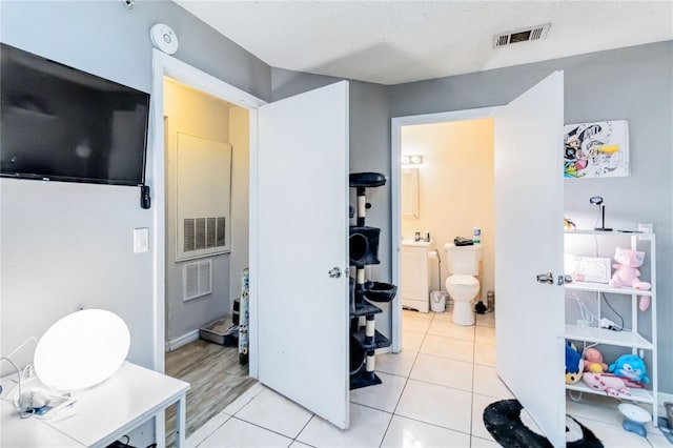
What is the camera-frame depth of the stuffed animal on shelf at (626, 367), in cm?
198.1
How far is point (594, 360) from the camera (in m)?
2.098
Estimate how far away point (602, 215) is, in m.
2.100
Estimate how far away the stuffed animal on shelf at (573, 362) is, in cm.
201.0
